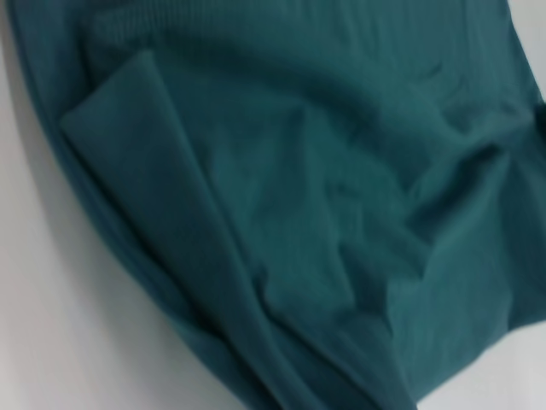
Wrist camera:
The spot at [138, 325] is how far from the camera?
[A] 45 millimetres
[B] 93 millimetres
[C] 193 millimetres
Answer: [C]
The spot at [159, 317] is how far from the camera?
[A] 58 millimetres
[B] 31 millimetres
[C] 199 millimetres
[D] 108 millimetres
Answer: [C]
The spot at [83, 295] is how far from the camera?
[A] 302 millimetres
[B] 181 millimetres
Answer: [B]
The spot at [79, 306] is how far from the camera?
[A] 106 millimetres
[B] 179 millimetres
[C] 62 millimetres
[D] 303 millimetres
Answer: [B]
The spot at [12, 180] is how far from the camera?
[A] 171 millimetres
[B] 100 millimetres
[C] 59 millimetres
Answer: [A]
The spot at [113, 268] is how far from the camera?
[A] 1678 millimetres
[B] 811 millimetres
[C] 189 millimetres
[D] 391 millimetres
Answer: [C]
